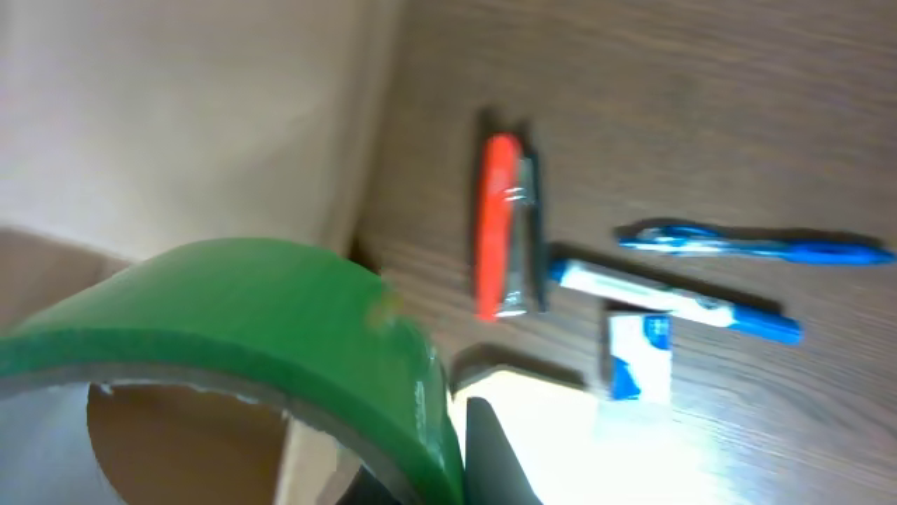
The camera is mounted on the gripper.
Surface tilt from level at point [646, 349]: 3 degrees
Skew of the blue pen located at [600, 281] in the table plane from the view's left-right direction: 15 degrees
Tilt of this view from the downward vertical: 11 degrees
